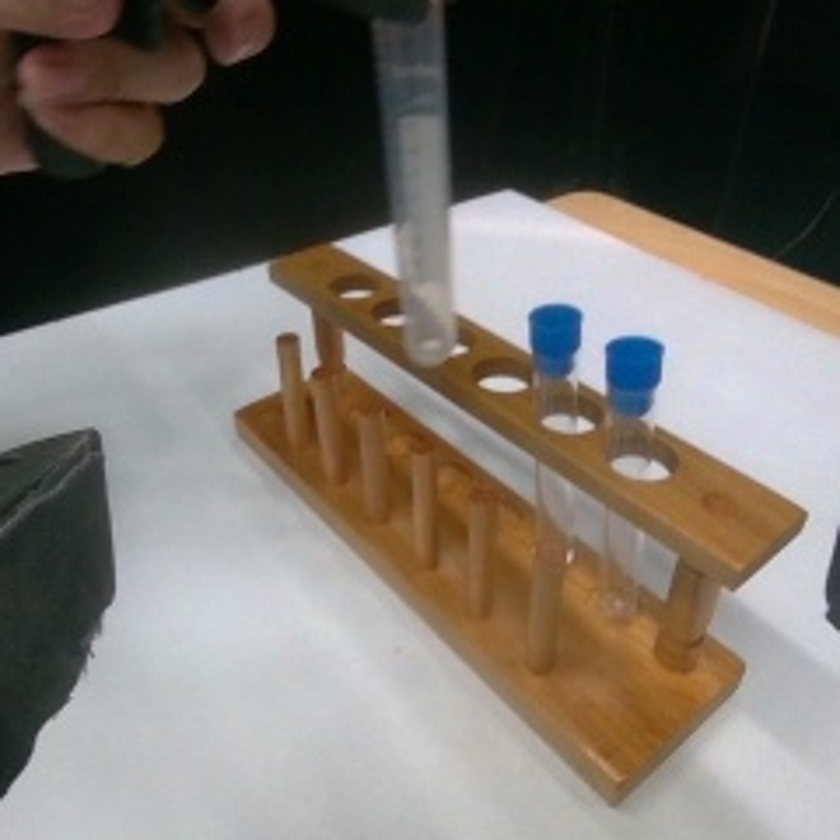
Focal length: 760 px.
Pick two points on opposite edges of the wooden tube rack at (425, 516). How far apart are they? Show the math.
Actual size: about 24.4 cm
Edge pixels: (261, 400), (741, 675)
Size in pixels = sqrt((741 - 261)^2 + (675 - 400)^2) = 553 px
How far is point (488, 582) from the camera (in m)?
0.26
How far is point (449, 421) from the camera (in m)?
0.39
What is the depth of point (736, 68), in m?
1.38
